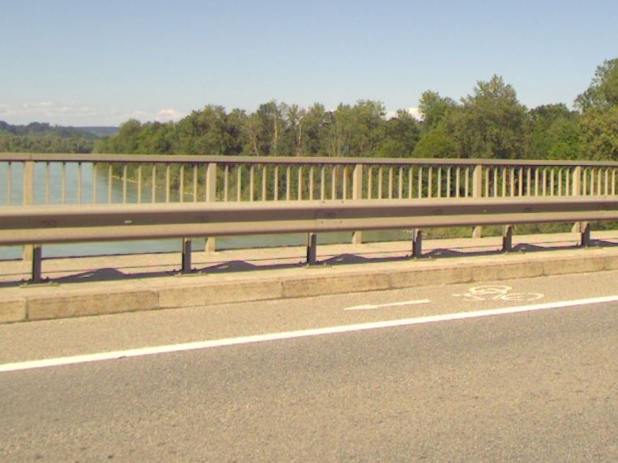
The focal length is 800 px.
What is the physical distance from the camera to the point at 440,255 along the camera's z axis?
28.1 feet

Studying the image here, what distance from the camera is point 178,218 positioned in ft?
23.0

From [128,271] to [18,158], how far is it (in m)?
1.59

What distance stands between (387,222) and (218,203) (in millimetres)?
1921

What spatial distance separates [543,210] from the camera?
30.4ft

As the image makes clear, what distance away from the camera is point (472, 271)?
27.7ft

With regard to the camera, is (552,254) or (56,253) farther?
(552,254)

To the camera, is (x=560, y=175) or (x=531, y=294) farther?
(x=560, y=175)

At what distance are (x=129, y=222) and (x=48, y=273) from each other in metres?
0.80

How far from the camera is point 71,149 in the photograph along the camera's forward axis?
25.6 ft

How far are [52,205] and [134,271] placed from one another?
106cm

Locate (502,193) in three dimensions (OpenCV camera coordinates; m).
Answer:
(2.62, -0.50, 10.75)

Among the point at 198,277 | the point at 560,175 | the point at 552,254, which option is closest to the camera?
the point at 198,277

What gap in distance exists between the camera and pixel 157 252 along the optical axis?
322 inches

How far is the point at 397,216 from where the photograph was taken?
8.12m

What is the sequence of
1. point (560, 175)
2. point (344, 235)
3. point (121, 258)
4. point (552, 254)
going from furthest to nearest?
point (560, 175) → point (344, 235) → point (552, 254) → point (121, 258)

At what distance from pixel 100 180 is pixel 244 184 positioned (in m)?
1.58

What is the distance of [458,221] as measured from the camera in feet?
28.4

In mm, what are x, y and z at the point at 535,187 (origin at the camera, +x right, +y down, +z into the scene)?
(3173, -599, 11125)

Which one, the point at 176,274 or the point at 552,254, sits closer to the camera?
the point at 176,274

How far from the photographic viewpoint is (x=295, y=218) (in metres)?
7.55

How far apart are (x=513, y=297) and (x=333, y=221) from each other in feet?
5.95

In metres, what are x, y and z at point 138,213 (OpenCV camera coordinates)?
(-1.44, -0.15, 6.81)
